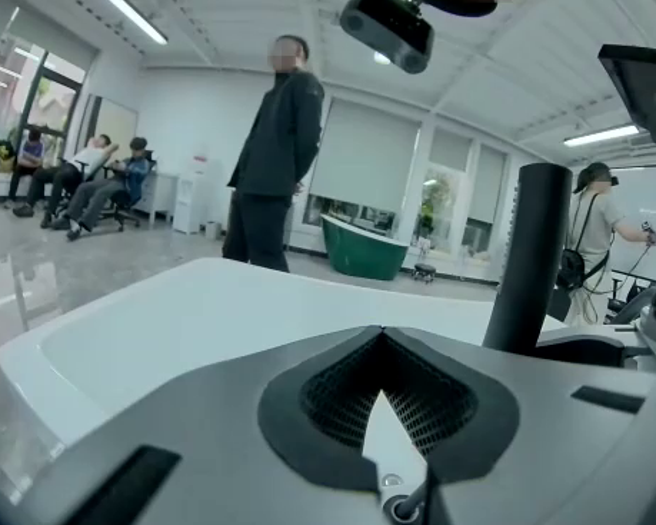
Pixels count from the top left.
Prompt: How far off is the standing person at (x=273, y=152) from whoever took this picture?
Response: about 95 cm

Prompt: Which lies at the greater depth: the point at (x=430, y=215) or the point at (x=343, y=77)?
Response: the point at (x=430, y=215)

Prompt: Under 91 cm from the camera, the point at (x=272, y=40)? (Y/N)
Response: N

